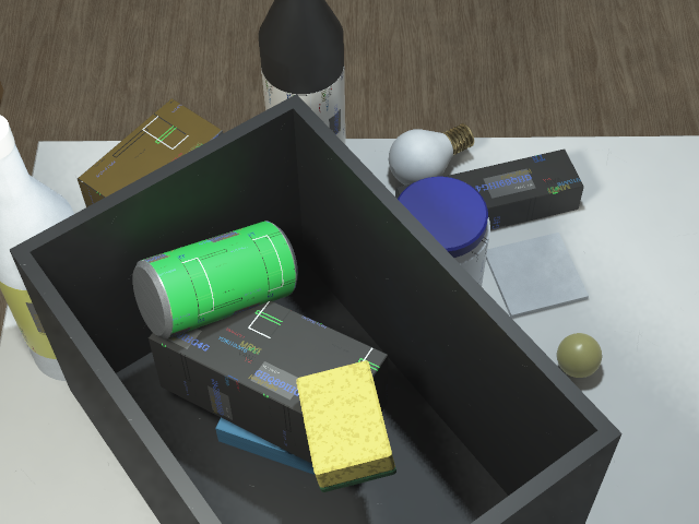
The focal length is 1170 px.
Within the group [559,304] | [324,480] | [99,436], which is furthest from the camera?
[559,304]

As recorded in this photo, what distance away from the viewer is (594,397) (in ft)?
3.412

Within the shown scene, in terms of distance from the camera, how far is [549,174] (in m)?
1.136

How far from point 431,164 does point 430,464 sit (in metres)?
0.300

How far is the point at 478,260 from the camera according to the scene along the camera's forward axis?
0.993 metres

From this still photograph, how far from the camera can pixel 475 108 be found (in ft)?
8.165

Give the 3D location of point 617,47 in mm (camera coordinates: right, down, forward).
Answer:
(593, -475, 2587)

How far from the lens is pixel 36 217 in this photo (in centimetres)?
88.7

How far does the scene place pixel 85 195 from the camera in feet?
3.623

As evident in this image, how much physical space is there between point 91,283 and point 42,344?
10.0cm

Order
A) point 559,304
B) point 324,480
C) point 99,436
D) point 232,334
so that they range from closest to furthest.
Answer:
point 324,480 < point 232,334 < point 99,436 < point 559,304

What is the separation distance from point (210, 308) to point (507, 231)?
1.144 feet

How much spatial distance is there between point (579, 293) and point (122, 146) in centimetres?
45.2

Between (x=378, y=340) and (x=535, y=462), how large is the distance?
0.217 metres

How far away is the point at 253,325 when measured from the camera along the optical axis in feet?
3.131

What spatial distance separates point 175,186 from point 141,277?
78mm

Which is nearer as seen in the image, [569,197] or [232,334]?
[232,334]

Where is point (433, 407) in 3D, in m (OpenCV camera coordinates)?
(0.074, 0.128, 1.030)

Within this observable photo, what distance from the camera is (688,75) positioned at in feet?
8.321

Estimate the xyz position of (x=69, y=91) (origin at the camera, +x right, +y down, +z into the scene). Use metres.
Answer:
(-0.606, -0.370, 2.529)

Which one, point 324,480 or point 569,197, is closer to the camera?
point 324,480

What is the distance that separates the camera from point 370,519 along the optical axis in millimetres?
975
